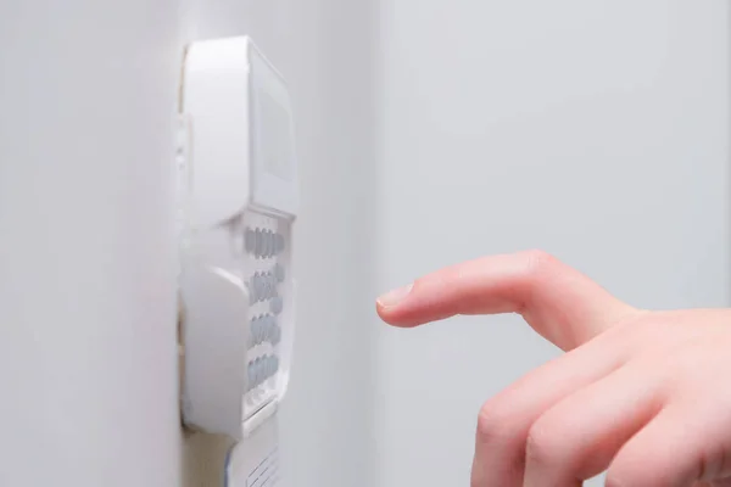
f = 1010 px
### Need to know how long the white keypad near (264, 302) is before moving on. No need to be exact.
7 centimetres

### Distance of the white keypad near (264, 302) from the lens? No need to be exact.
37 centimetres

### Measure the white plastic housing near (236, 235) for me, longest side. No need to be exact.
14 centimetres

